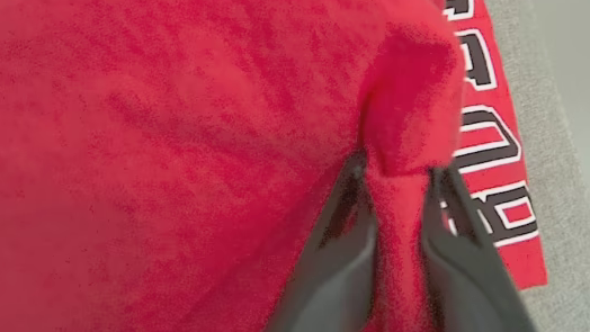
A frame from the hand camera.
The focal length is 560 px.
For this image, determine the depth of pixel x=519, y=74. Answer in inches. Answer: Somewhere near 9.6 inches.
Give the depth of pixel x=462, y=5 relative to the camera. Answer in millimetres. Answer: About 231 millimetres from the camera.
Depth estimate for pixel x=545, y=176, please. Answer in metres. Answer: I'd estimate 0.245 metres.
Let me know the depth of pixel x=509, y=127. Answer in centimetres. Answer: Around 23.2 centimetres.
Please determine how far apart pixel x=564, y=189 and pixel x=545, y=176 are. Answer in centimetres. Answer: I get 1.3 centimetres.
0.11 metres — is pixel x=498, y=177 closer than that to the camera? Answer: nope
